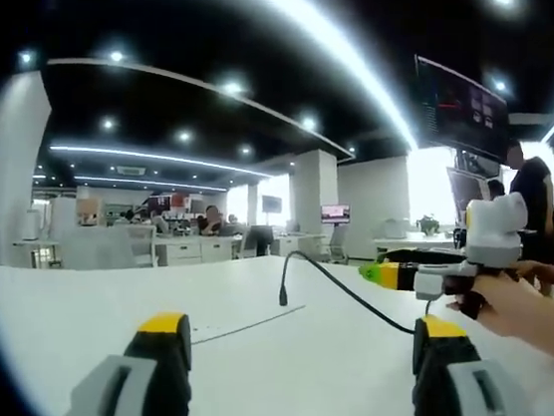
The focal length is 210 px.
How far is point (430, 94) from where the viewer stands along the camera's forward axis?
0.537 m

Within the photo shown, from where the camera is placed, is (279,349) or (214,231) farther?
(214,231)

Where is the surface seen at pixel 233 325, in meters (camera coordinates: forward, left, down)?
(0.316, 0.079, 0.200)

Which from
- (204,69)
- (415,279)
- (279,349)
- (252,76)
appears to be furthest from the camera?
(252,76)

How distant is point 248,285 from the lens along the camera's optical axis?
1.873 feet

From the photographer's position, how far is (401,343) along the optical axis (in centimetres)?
21.7

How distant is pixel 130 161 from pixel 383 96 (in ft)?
19.244

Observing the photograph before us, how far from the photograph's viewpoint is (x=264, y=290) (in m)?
0.529

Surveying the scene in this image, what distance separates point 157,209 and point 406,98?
5.387m

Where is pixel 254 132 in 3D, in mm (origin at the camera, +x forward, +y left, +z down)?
(4247, 495, -1601)

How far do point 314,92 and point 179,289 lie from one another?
318.2 centimetres

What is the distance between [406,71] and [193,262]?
3565 mm

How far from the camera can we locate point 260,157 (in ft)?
18.312

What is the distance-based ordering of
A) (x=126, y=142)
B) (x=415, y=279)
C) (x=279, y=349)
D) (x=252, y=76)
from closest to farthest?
(x=415, y=279)
(x=279, y=349)
(x=252, y=76)
(x=126, y=142)

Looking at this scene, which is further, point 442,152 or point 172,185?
point 172,185

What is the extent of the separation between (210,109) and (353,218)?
164.69 inches

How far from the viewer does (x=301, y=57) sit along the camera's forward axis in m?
2.123

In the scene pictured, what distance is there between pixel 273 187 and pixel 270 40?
510.9 cm

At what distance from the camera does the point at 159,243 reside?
1915 mm

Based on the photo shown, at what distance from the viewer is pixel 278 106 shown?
3247 mm

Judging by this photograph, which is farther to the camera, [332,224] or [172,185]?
[172,185]

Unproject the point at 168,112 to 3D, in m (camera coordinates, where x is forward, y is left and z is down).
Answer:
(3.153, 1.983, -1.722)

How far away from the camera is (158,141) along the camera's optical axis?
410.4cm
